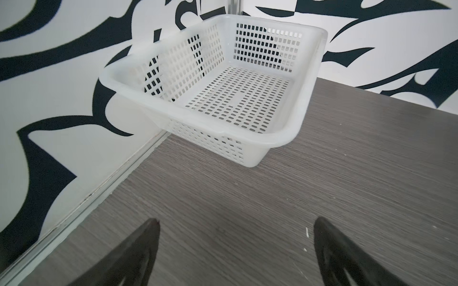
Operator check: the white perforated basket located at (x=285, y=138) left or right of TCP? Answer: Right.
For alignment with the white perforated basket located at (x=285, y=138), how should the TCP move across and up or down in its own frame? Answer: 4.8 centimeters to the right, then 2.3 centimeters up.
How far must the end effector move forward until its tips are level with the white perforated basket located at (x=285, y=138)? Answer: 6.6 centimeters.
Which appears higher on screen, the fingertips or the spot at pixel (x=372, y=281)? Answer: The fingertips.
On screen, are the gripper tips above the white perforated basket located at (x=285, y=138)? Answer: No.
